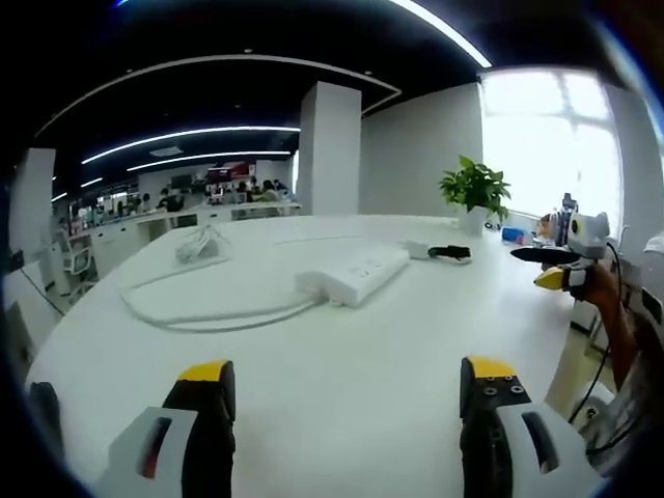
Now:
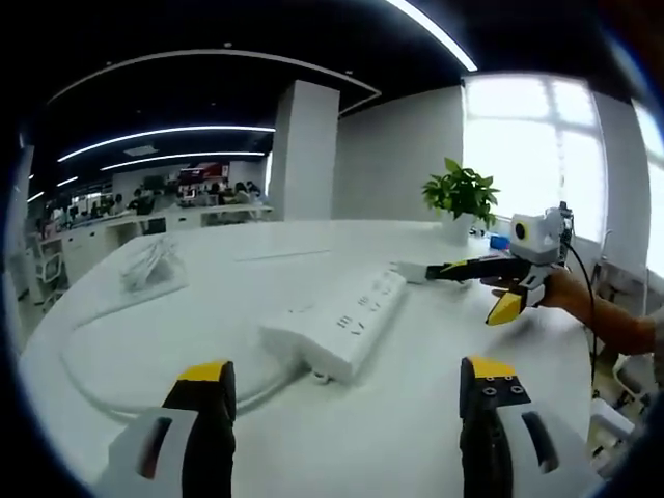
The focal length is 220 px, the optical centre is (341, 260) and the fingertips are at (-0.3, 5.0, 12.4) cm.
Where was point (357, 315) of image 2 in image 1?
[364, 267]
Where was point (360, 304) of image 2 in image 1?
[367, 262]
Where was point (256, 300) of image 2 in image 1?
[291, 265]
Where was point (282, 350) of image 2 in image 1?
[309, 286]
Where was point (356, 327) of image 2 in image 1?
[362, 273]
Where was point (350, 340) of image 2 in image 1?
[357, 279]
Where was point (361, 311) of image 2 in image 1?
[369, 266]
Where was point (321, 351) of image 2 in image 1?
[336, 283]
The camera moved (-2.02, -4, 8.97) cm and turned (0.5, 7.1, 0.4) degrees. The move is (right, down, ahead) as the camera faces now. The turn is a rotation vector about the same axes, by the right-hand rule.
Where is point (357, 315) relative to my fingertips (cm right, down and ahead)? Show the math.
In image 1: (364, 267)
Lens distortion: small
Corrected for the turn = (364, 267) rotated by (-0.5, -7.1, -0.4) degrees = (337, 269)
Parallax in y = 269 - 315 = -46 px
Pixels from centre = 269 - 260 = 9 px
Depth = (focal length * move down - pixels from centre * move ahead) / parallax = (220 * (-4) - 9 * 8.97) / (-46) = (-880 - 80.73) / (-46) = -960.73 / (-46) = 20.9 cm
Right of the camera: about 1.5 cm
Down from the camera: about 5.4 cm
Offset = (right, down, depth) - fingertips = (1.5, 5.4, 20.9) - (-0.3, 5.0, 12.4) = (1.8, 0.4, 8.5) cm
Would the fingertips close on that exact spot? no
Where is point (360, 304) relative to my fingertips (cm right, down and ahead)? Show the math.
In image 1: (367, 262)
Lens distortion: small
Corrected for the turn = (367, 262) rotated by (-0.5, -7.1, -0.4) degrees = (340, 264)
Parallax in y = 264 - 304 = -40 px
Pixels from centre = 264 - 260 = 4 px
Depth = (focal length * move down - pixels from centre * move ahead) / parallax = (220 * (-4) - 4 * 8.97) / (-40) = (-880 - 35.88) / (-40) = -915.88 / (-40) = 22.9 cm
Right of the camera = (x - centre x) * depth / focal length = (360 - 341) * 22.9 / 220 = 2.0 cm
Down from the camera = (y - centre y) * depth / focal length = (304 - 260) * 22.9 / 220 = 4.6 cm
Offset = (right, down, depth) - fingertips = (2.0, 4.6, 22.9) - (-0.3, 5.0, 12.4) = (2.3, -0.4, 10.5) cm
Would the fingertips close on that exact spot? no
